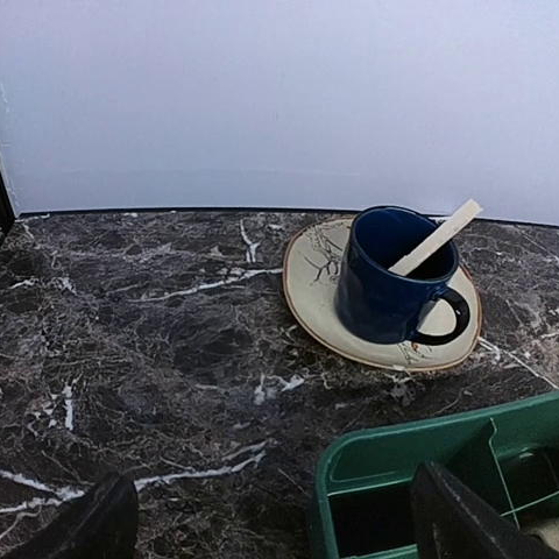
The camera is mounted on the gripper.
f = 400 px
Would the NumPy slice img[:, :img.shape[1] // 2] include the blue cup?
no
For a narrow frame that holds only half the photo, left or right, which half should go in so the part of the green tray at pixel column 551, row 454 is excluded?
left
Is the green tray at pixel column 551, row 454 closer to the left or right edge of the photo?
right
